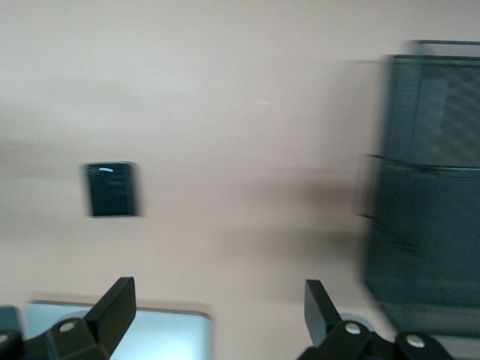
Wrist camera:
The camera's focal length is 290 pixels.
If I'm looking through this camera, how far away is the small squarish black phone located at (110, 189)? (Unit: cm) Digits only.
44.3
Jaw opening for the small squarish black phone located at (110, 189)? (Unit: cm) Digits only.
7.9
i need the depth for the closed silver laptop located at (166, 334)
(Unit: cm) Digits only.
47.6
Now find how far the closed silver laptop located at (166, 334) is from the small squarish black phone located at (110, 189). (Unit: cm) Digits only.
25.6
